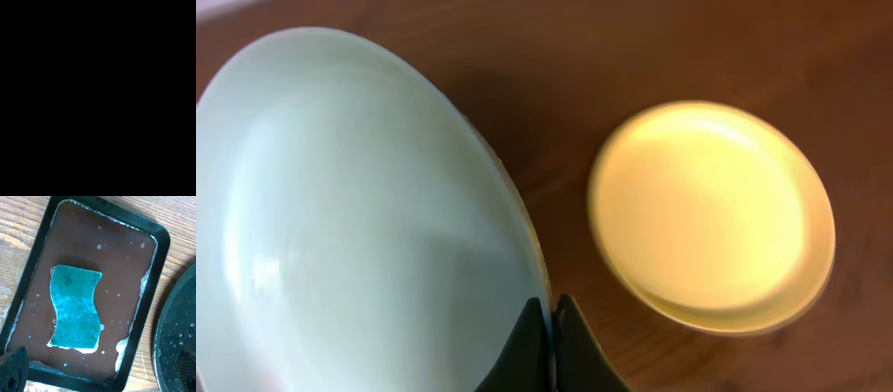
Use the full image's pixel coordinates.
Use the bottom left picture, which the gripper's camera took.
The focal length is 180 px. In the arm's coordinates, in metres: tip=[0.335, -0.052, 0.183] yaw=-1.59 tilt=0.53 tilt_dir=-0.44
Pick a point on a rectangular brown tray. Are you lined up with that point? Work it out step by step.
Rectangular brown tray: pixel (107, 261)
Going straight down, the gripper lands at: (75, 320)
Gap right in the image ~ 0.051 m
Gap up in the image ~ 0.092 m
Image right, in the arm's axes = (cos(yaw), sin(yaw)) = (cos(-1.59), sin(-1.59)) = (-0.019, -1.000)
Image up, in the arm's axes = (-sin(yaw), cos(yaw)) = (1.000, -0.019)
Move = gap right * image right + gap up * image up = 0.051 * (-0.019, -1.000) + 0.092 * (1.000, -0.019) = (0.091, -0.053) m
Target = tip + move = (0.335, -0.052) + (0.091, -0.053) = (0.426, -0.105) m
Distance to move = sqrt(0.091**2 + (-0.053)**2) = 0.105 m
Lined up (within 0.02 m)? 0.105 >= 0.02, so no
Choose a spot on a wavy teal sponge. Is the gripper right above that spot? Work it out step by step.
Wavy teal sponge: pixel (75, 307)
Going straight down, the gripper lands at: (75, 320)
Gap right in the image ~ 0.000 m
Gap up in the image ~ 0.019 m
Image right, in the arm's axes = (cos(yaw), sin(yaw)) = (cos(-1.59), sin(-1.59)) = (-0.019, -1.000)
Image up, in the arm's axes = (-sin(yaw), cos(yaw)) = (1.000, -0.019)
Move = gap right * image right + gap up * image up = 0.000 * (-0.019, -1.000) + 0.019 * (1.000, -0.019) = (0.019, 0.000) m
Target = tip + move = (0.335, -0.052) + (0.019, 0.000) = (0.354, -0.052) m
Distance to move = sqrt(0.019**2 + 0.000**2) = 0.019 m
Lined up (within 0.02 m)? 0.019 < 0.02, so yes
